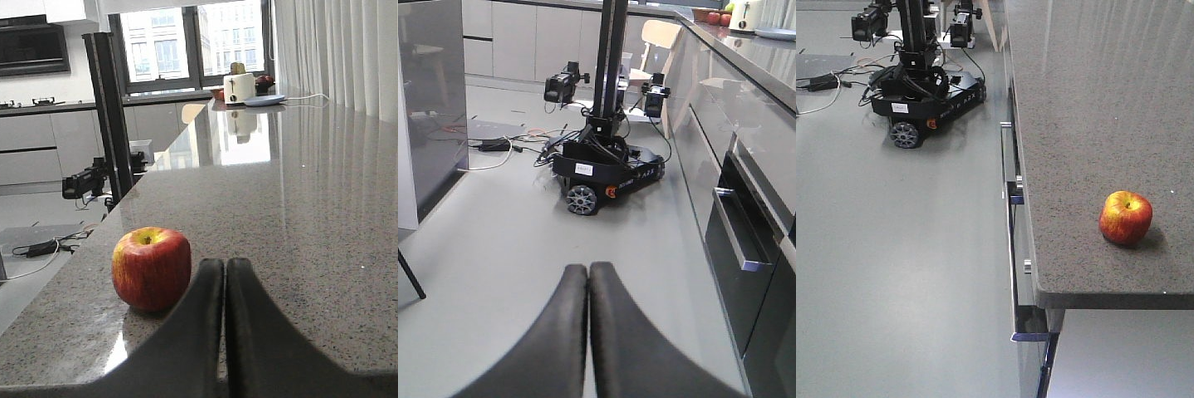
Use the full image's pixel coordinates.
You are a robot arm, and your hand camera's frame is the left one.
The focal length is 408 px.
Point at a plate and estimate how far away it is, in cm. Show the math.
Location: (264, 100)
Opposite edges: (243, 103), (284, 99)
Size in pixels = √((284 - 243)² + (103 - 99)²) = 41 px
Physical size ≈ 21.5 cm
Depth = focal length · physical size / size in pixels = 408 · 21.5 / 41 = 214.0 cm
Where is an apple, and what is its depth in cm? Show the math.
Location: (152, 267)
Opposite edges: (151, 226), (151, 312)
Size in pixels = 312 - 226 = 86 px
Physical size ≈ 7.7 cm
Depth = focal length · physical size / size in pixels = 408 · 7.7 / 86 = 36.5 cm
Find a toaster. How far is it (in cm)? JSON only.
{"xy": [240, 86], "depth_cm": 226.3}
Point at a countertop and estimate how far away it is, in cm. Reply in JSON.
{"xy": [333, 248], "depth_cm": 45.9}
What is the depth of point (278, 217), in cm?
56.6
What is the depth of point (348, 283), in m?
0.383
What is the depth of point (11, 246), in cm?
294.6
